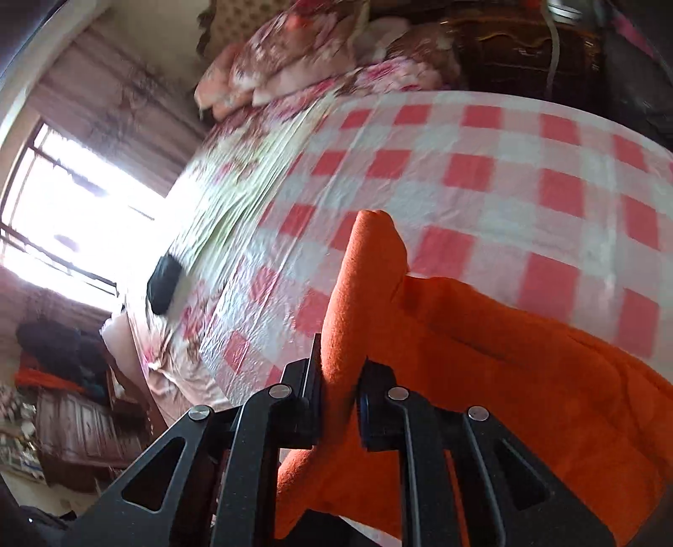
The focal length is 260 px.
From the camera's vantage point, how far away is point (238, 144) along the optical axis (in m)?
1.05

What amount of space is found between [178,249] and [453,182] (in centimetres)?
108.9

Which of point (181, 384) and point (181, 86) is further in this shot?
point (181, 86)

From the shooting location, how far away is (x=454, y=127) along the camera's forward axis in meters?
0.29

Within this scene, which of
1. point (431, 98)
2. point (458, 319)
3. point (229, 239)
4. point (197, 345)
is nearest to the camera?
point (458, 319)

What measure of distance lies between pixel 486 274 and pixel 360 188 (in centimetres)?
20.3

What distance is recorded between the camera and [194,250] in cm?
85.9

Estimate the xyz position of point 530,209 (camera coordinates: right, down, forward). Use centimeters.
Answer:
(19.7, -7.1, 20.4)

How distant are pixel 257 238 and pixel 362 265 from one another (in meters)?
0.34

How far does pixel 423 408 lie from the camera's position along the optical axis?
69mm

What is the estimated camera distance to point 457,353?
187 mm

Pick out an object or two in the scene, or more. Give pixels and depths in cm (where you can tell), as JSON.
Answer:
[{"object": "dark wooden nightstand", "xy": [526, 55]}, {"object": "bright window", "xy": [63, 211]}, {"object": "pants", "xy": [505, 379], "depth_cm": 16.0}]

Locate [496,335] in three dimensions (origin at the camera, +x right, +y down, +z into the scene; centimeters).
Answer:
(12.2, 4.4, 16.9)

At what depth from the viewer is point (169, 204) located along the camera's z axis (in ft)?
4.64

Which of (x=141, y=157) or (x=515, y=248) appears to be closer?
(x=515, y=248)

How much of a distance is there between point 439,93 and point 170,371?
1.03 m

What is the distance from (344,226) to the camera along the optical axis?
1.083 feet

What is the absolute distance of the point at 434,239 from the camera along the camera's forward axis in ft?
0.84
